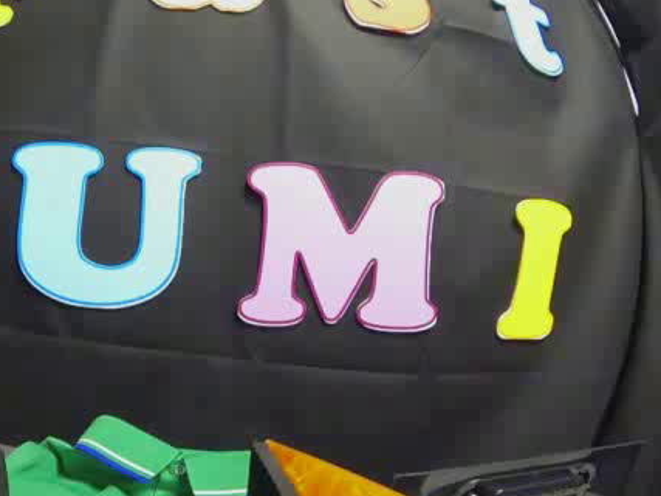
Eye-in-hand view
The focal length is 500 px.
### Distance of the surface at (67, 92) from the lens? Measure in centimeters.
Approx. 76.6 cm

### Distance of the surface at (548, 182) from the lens? Measure in centimeters.
Approx. 98.8 cm

### Distance of the surface at (70, 148) from the lens? Measure in centimeters.
Approx. 76.3 cm

### Distance of the surface at (451, 394) from the lens? Measure in centimeters.
Approx. 90.8 cm

### Distance of the surface at (208, 172) from the lens? Measure in centimeters.
Approx. 82.4 cm

### Distance of the surface at (505, 123) from the lens? Measure in centimeters.
Approx. 97.1 cm

### The surface at (318, 127): less than 40 cm from camera?
No

### Judging from the image, how far is the surface at (318, 127) from the surface at (70, 148)? Measure in centimeters.
Approx. 44.3 cm

